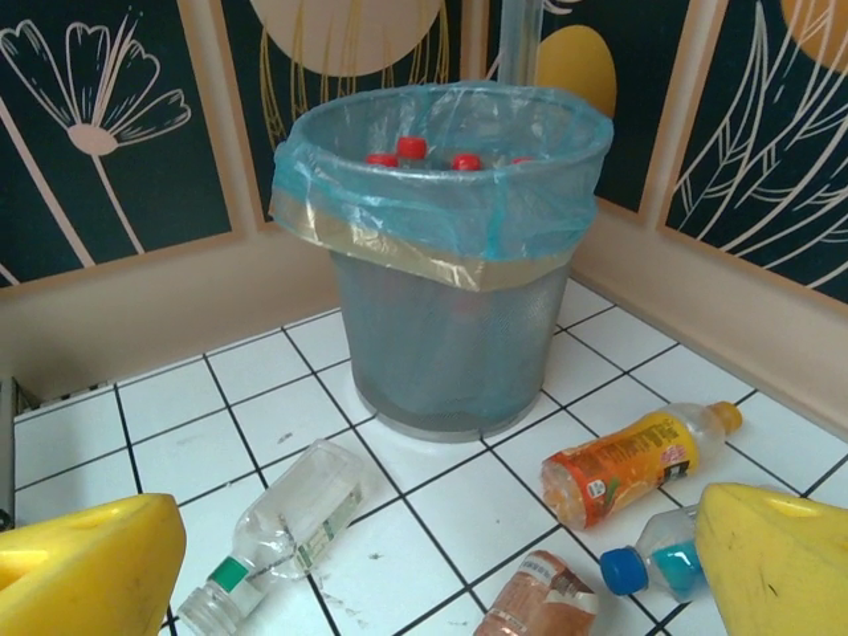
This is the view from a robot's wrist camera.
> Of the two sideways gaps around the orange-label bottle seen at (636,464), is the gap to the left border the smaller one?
No.
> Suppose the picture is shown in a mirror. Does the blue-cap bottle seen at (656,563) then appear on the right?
No.
